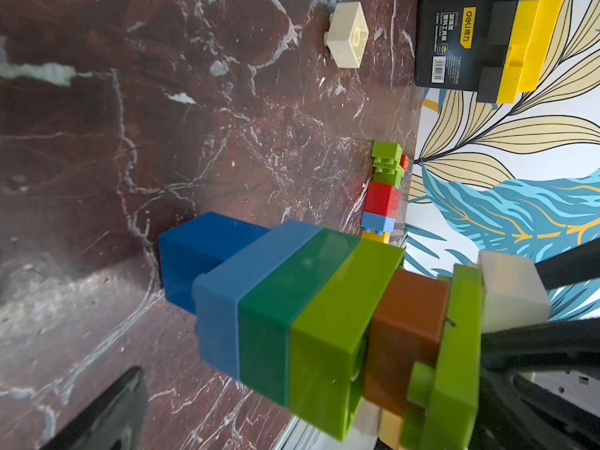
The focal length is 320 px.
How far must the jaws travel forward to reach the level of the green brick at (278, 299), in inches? 0.6 in
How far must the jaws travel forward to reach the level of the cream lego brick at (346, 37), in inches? 7.9 in
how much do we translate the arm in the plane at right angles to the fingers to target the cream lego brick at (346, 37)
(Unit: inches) right 1.3 in, then up 3.0 in
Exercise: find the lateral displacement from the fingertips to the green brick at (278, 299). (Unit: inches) left 0.3 in
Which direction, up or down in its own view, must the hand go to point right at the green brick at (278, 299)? up
